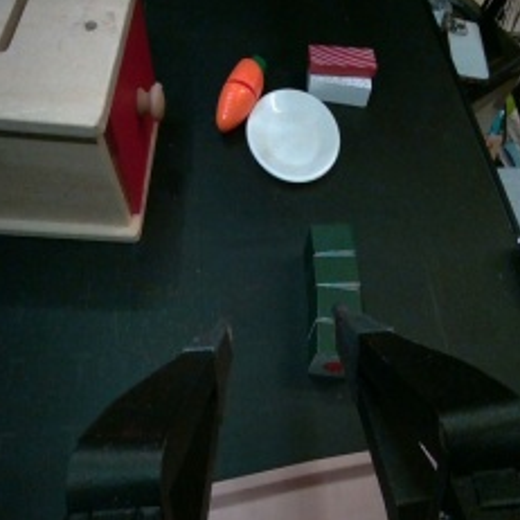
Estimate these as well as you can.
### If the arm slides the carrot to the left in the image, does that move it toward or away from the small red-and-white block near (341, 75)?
away from

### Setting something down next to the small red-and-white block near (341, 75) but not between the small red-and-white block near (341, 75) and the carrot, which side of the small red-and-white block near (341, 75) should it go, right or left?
right

